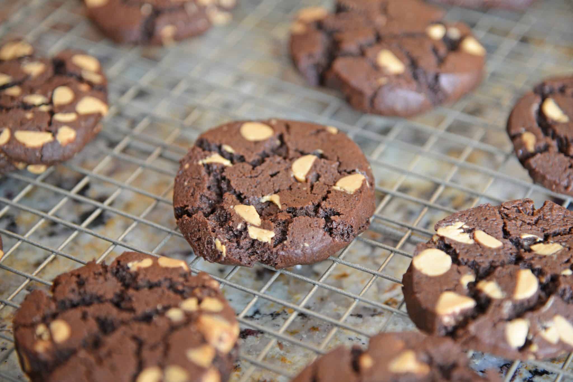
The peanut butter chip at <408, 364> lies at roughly 30.6 cm from the camera.
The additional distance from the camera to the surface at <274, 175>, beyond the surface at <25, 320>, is 5.5 cm.
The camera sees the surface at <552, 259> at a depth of 33.5 cm.
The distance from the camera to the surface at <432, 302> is 32.4 cm.
